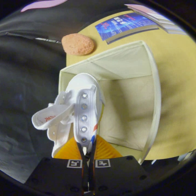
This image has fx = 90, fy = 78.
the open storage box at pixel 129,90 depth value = 25.8 cm
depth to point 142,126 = 23.8 cm
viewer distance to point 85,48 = 31.4 cm
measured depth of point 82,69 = 19.5 cm
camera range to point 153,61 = 7.7 cm
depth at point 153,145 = 21.0 cm
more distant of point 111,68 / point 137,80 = point 137,80
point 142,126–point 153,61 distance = 22.8 cm
